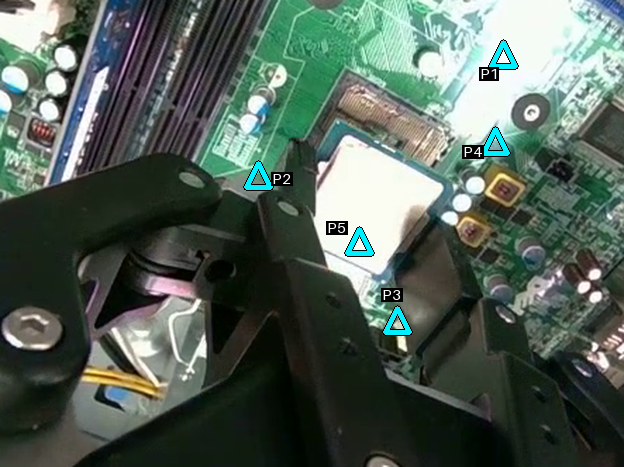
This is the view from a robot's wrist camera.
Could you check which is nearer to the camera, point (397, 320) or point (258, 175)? point (258, 175)
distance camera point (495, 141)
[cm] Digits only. 18
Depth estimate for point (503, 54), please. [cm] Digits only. 17
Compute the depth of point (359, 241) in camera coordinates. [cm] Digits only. 16
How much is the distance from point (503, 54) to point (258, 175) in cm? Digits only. 9
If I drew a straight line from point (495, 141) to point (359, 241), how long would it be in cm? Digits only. 6
